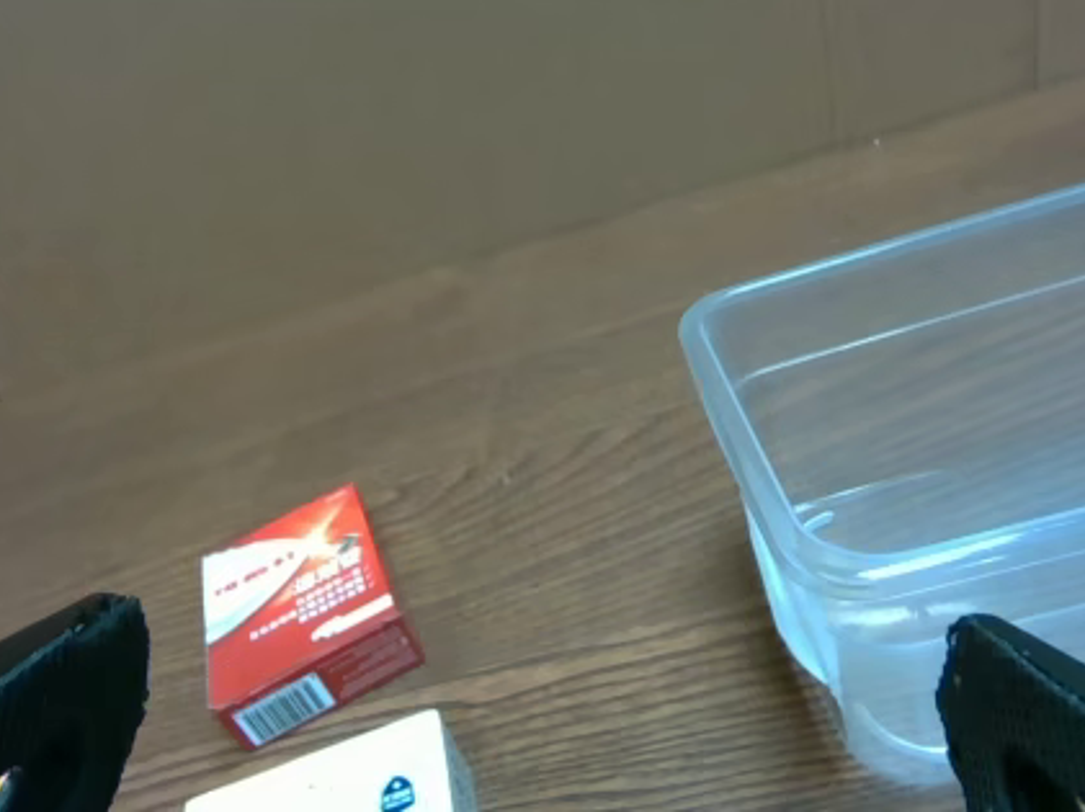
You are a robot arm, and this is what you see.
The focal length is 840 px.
**Horizontal direction for moving the white Hansaplast box at pixel 393,772 to the container at pixel 1034,398? (left/right)**
right

**Moving the red box at pixel 313,643 toward the container at pixel 1034,398: is that a move to the left or to the right in this view?**
right

**Does the red box at pixel 313,643 measure over 0.05 meters across? (yes/no)**
Yes

